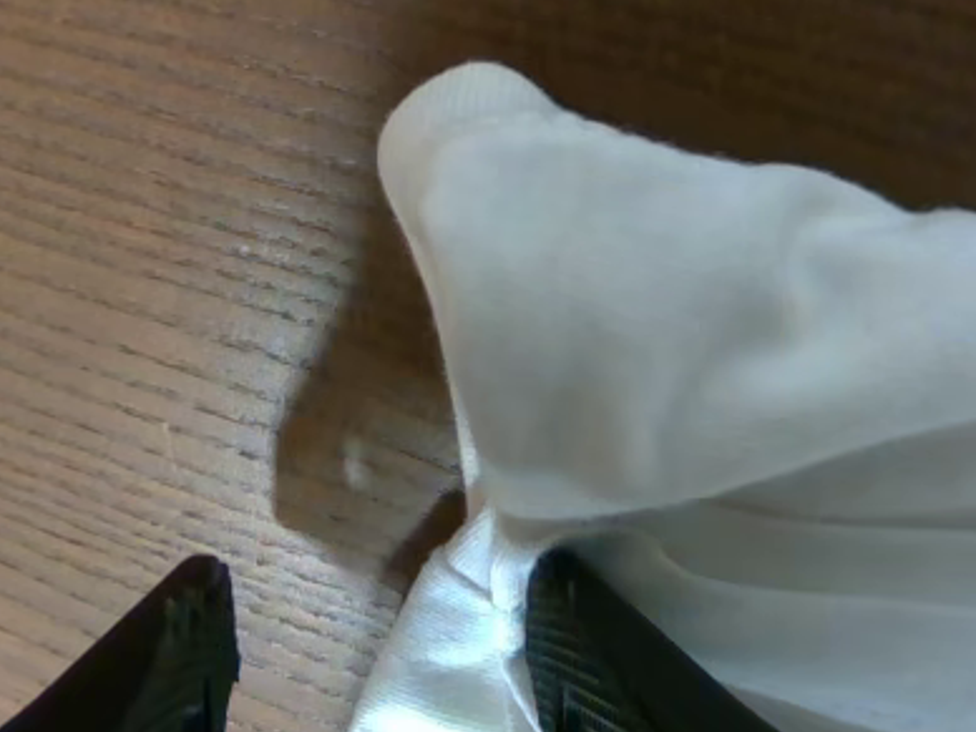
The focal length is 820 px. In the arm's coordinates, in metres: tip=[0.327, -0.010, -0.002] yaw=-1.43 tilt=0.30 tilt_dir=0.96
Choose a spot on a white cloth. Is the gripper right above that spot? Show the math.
White cloth: at (821, 396)
Going straight down, the gripper lands at: (397, 544)
Gap right in the image ≈ 0.045 m
Gap up in the image ≈ 0.029 m
Image right, in the arm's axes = (cos(yaw), sin(yaw)) = (cos(-1.43), sin(-1.43)) = (0.140, -0.990)
Image up, in the arm's axes = (-sin(yaw), cos(yaw)) = (0.990, 0.140)
Move = gap right · image right + gap up · image up = 0.045 · (0.140, -0.990) + 0.029 · (0.990, 0.140) = (0.035, -0.040) m
Goal = tip + move = (0.327, -0.010) + (0.035, -0.040) = (0.362, -0.050) m
Distance to move = √(0.035² + (-0.040)²) = 0.053 m
Lined up (within 0.02 m)? 0.053 ≥ 0.02, so no
